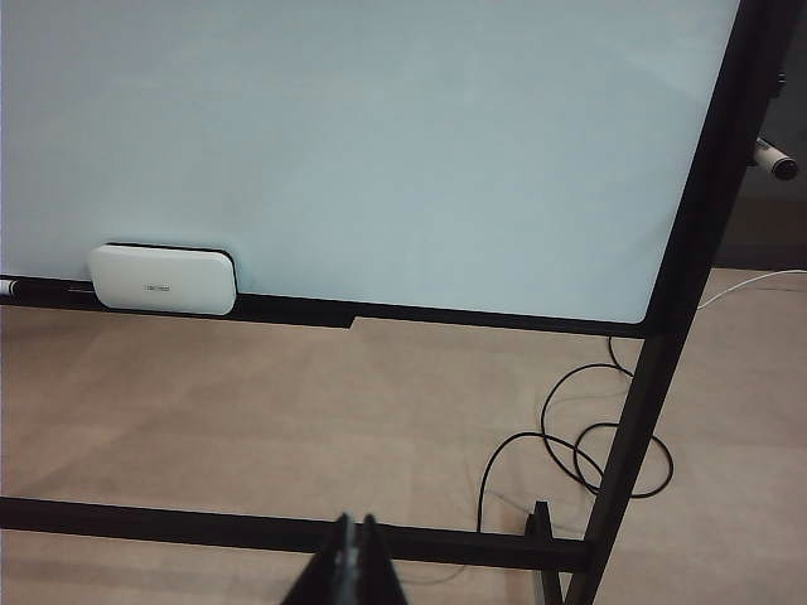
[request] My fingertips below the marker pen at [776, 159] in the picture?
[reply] Yes.
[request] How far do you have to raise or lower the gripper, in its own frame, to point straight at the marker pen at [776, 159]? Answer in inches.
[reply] The gripper should go 1.9 inches down.
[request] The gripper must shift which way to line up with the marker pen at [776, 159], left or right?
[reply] Right, that's it.
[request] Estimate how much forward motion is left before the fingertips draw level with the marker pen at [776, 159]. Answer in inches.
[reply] About 13.8 inches along the axis.
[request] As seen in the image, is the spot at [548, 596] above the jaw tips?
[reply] No.
